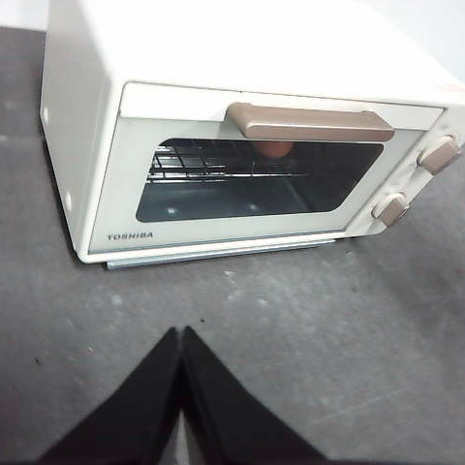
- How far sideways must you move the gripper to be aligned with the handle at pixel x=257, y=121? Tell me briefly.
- Should be 0.048 metres to the right.
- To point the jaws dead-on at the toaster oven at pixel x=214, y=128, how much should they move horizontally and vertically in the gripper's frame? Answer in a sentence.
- It's 0.022 metres to the right and 0.032 metres up in the gripper's frame.
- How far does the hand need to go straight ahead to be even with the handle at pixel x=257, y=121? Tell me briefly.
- 0.189 metres or so.
